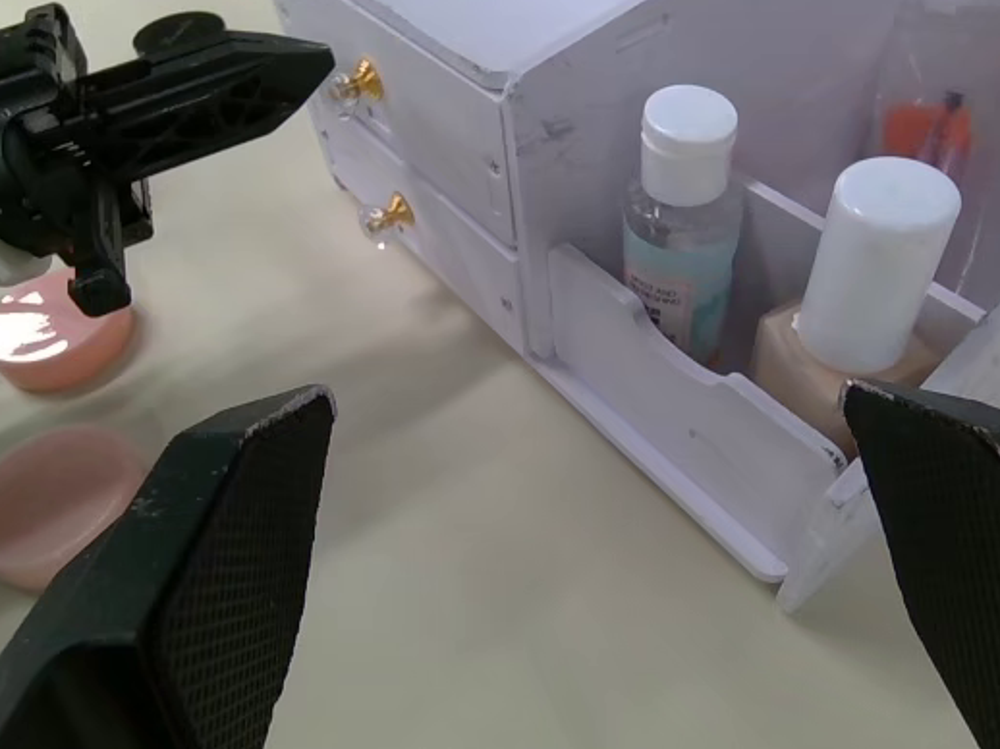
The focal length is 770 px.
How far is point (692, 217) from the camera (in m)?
0.193
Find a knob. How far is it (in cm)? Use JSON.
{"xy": [379, 221], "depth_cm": 29.5}
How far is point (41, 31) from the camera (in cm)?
22.1
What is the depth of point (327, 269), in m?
0.330
